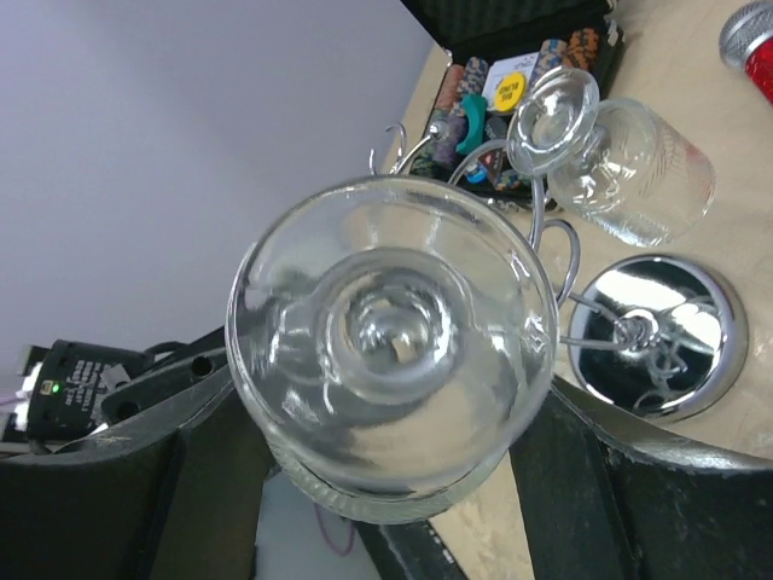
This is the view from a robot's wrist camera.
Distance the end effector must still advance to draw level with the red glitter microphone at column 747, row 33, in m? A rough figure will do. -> 0.31
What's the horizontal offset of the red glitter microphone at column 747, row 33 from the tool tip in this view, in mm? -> 270 to the right
